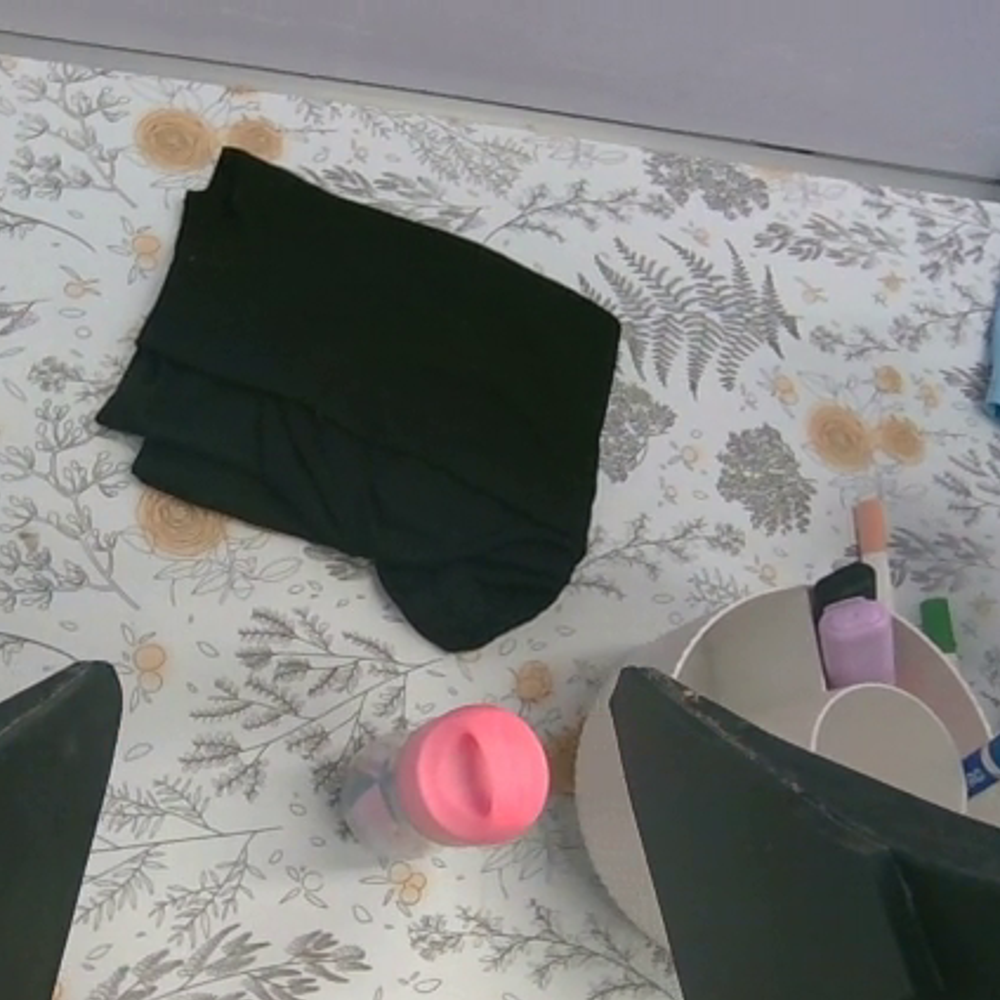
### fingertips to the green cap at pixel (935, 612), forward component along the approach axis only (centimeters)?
21.2

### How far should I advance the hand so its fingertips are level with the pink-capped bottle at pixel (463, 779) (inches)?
1.8

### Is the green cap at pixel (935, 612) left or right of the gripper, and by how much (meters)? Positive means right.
0.294

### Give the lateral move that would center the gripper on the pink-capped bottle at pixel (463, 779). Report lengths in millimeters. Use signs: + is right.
28

